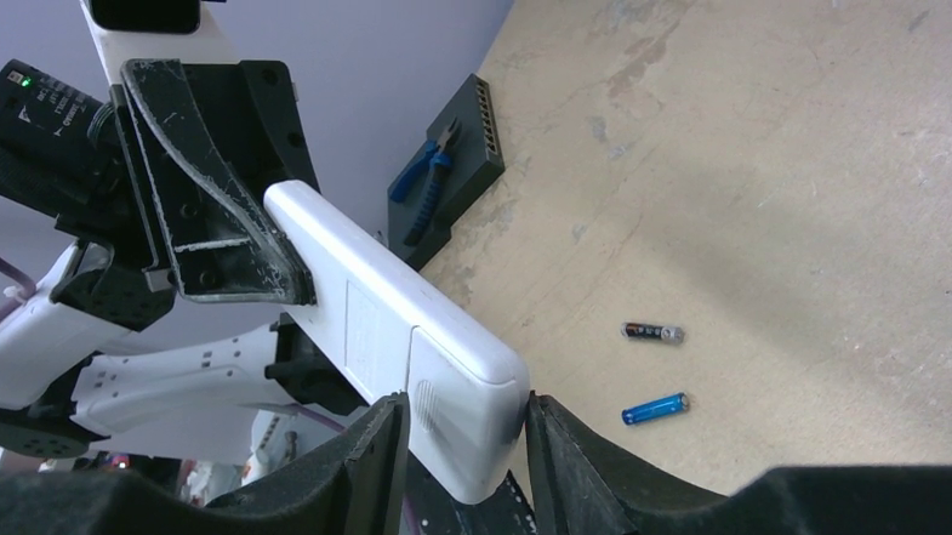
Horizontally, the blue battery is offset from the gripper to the right.
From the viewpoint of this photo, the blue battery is 31.0 cm away.
